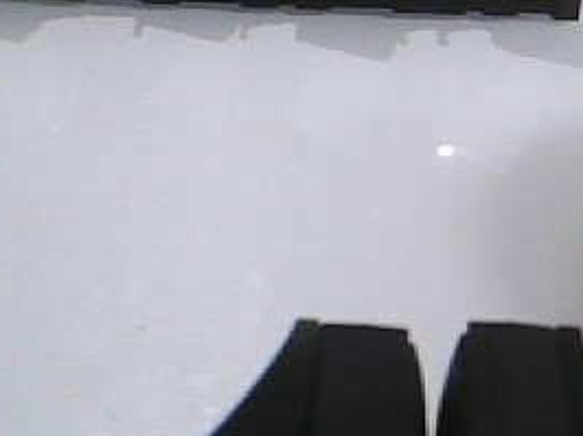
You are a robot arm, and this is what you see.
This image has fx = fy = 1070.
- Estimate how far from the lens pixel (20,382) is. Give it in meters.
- Estimated at 0.45 meters.
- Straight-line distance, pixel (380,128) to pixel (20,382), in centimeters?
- Somewhere around 23 centimeters.
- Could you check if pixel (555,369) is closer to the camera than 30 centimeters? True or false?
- True.
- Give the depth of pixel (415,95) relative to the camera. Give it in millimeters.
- Its depth is about 604 millimeters.
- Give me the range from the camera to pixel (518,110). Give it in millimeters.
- The camera is 593 millimeters from pixel (518,110).
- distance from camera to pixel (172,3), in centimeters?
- About 68 centimeters.
